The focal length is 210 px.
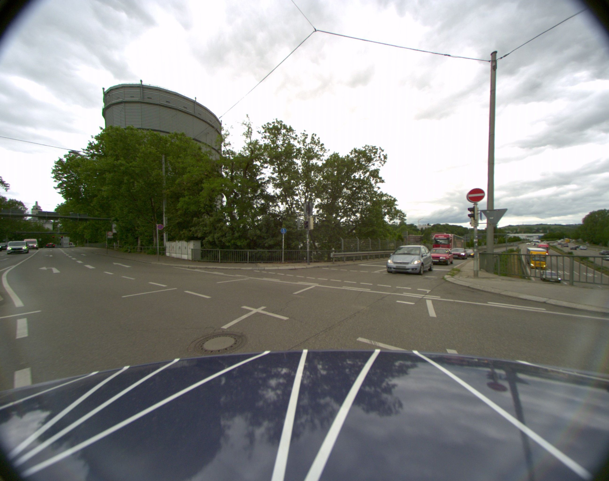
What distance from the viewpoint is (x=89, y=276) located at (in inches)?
446

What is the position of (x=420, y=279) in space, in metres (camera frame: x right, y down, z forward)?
(5.59, 1.79, 10.43)

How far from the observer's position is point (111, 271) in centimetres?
1305

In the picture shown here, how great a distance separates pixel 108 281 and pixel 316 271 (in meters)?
10.5

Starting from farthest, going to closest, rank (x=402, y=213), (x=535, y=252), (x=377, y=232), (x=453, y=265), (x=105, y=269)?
(x=535, y=252), (x=402, y=213), (x=377, y=232), (x=453, y=265), (x=105, y=269)

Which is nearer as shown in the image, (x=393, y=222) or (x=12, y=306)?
(x=12, y=306)

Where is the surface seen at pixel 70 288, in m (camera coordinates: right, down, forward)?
(-8.96, 1.75, 8.16)

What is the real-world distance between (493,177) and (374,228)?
13025 mm

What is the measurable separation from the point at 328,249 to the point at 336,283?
1309 centimetres

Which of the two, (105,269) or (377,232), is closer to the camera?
(105,269)

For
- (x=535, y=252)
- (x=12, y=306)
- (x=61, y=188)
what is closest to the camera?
(x=12, y=306)

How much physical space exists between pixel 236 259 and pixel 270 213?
7961 mm

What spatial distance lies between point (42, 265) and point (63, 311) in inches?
681

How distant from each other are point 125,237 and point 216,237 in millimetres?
24869

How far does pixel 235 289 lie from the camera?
7917 mm

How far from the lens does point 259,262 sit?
1701cm

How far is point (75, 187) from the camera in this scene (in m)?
33.4

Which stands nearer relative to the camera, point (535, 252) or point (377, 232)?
point (377, 232)

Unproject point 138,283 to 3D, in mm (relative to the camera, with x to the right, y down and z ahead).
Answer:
(-7277, 1757, 9285)

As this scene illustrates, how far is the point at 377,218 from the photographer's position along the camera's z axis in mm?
25961

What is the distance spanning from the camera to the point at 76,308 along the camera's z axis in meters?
5.64

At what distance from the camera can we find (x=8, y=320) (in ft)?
15.6

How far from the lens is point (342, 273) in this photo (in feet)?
42.2
